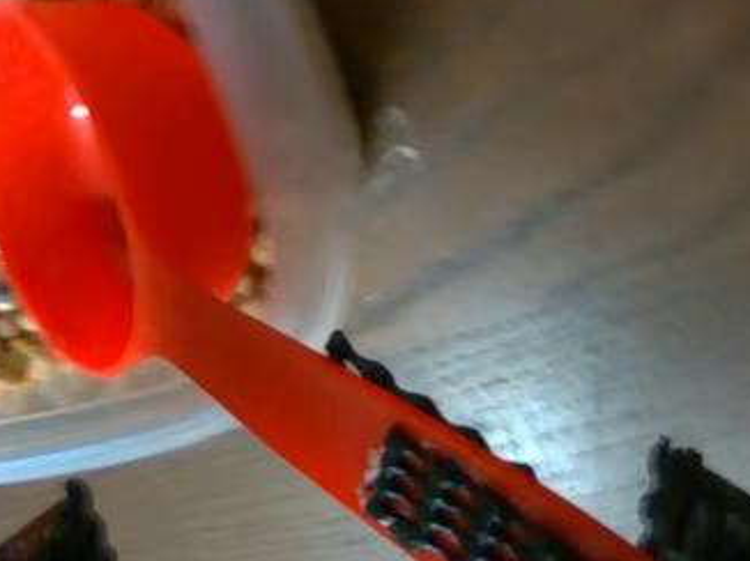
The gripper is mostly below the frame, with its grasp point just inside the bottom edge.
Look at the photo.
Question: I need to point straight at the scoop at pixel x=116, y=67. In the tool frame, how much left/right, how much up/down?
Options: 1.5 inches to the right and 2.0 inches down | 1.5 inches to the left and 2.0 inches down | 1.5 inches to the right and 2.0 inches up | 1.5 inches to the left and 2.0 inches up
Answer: 1.5 inches to the left and 2.0 inches up

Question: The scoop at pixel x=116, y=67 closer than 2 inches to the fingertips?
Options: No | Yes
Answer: No

